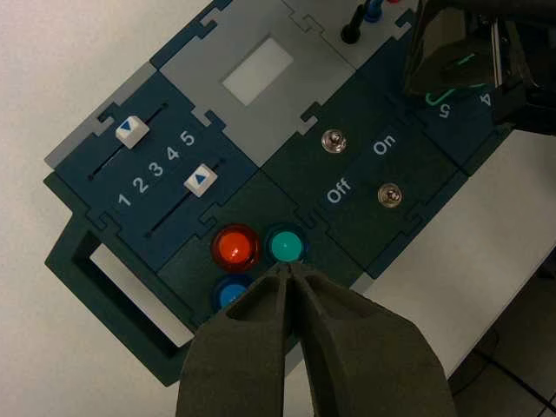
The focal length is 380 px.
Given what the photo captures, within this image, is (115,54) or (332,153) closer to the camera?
(332,153)

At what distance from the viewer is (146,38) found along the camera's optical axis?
1.120 ft

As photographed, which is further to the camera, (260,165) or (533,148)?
(533,148)

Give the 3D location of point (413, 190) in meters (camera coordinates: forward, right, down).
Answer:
(0.259, 0.092, -0.012)

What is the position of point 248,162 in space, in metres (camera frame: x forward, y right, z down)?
(0.254, -0.020, -0.031)

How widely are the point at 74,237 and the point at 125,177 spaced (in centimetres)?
5.2

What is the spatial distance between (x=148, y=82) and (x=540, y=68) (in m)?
0.22

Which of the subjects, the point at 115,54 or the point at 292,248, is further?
the point at 115,54

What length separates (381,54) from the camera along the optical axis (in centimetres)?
26.6

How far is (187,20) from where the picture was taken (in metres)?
0.34

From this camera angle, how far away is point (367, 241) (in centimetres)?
25.5

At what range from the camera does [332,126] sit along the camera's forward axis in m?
0.26

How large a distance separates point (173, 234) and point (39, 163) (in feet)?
0.57

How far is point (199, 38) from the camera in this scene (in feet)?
0.85

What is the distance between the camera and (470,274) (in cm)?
34.2

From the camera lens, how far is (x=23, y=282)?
319mm

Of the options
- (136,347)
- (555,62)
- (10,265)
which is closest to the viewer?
(555,62)

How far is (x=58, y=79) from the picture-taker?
334 millimetres

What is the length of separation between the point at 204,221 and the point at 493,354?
435 mm

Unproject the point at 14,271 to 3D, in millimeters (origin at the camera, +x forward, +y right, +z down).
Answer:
(320, -232, 55)

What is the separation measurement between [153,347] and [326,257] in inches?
5.01

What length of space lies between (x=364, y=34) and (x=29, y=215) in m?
0.32

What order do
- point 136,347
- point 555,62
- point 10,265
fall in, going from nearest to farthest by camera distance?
point 555,62 → point 136,347 → point 10,265
